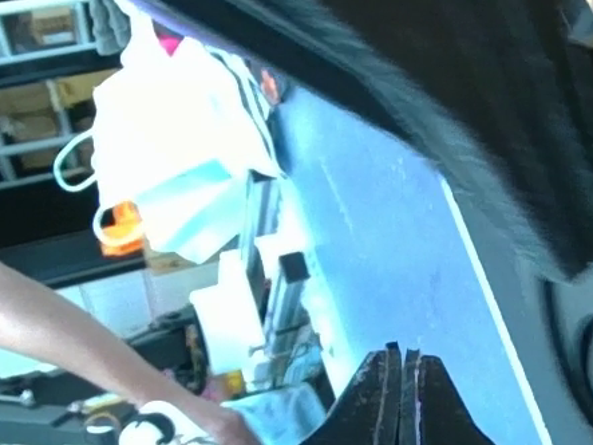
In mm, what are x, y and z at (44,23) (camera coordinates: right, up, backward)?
(-1258, 1004, -4622)

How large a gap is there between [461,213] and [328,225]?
29.9 centimetres

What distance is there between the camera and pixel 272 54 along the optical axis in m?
0.13

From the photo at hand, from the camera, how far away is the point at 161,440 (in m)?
0.93

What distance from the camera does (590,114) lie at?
0.10 metres

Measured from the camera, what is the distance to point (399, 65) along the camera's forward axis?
8.8 cm

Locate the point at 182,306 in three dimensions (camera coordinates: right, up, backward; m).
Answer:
(-0.143, -0.109, -1.136)

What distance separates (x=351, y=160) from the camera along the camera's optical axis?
60.7cm

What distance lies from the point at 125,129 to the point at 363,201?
854mm

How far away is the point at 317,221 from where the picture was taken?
753mm

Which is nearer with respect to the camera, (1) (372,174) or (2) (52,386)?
(1) (372,174)

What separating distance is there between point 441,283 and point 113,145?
1.00 metres

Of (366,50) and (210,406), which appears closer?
(366,50)

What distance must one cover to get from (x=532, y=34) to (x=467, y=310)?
374mm

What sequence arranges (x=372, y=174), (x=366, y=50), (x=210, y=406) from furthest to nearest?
(x=210, y=406)
(x=372, y=174)
(x=366, y=50)

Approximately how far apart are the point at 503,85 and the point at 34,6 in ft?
14.77

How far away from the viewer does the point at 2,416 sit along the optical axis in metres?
0.98

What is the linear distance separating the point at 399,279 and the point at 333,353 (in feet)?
0.88

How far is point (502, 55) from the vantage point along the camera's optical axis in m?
0.09

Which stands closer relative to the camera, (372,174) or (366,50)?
(366,50)

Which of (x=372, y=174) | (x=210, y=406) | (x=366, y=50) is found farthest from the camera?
(x=210, y=406)

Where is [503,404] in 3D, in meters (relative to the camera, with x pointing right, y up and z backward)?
(0.108, -0.094, -0.435)

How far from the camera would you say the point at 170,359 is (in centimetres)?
109.6
